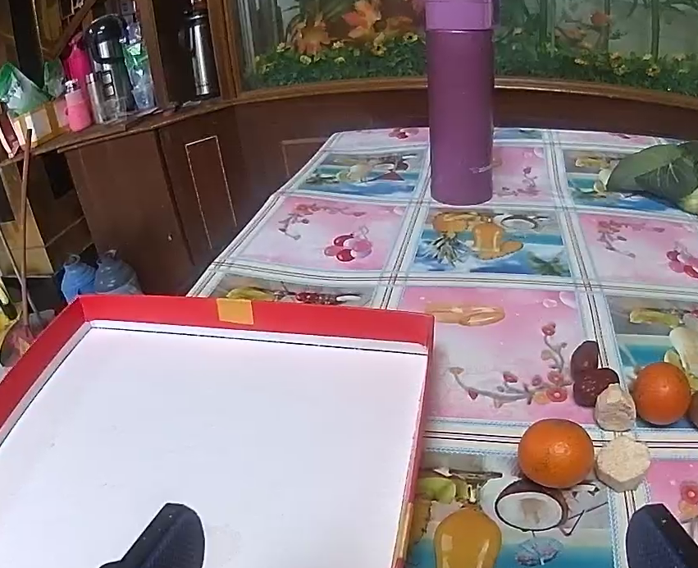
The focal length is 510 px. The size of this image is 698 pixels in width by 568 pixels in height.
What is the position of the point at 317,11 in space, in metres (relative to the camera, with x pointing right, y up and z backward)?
(-0.115, 0.798, -1.325)

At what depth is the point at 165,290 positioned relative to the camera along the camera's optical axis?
169.2 cm

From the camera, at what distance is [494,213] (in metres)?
0.469

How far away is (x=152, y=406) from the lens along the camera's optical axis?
0.278 metres

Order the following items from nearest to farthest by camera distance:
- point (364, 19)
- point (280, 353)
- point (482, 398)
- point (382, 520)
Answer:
1. point (382, 520)
2. point (482, 398)
3. point (280, 353)
4. point (364, 19)

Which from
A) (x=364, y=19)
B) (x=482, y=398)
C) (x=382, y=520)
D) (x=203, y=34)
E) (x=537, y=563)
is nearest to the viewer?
(x=537, y=563)

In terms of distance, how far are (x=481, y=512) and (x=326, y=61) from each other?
1.392m

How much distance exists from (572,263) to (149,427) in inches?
12.82

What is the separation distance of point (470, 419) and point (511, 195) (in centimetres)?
32.0

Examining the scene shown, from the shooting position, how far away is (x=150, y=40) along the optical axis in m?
1.395

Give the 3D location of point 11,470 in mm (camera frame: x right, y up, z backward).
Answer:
(-208, -100, -239)

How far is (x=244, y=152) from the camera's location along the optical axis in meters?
1.526

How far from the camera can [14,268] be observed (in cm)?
178.1

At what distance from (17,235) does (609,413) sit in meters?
2.239

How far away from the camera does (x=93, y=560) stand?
19.1 cm

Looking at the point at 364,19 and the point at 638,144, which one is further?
the point at 364,19

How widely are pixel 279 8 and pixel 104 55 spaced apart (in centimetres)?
68.3

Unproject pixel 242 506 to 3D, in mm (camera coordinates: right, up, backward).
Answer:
(-52, -101, -215)

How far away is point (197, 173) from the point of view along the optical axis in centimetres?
150.2

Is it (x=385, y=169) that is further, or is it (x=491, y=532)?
(x=385, y=169)

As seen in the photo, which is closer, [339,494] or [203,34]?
[339,494]

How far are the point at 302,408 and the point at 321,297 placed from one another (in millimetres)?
123

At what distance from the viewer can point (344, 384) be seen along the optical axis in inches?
11.02
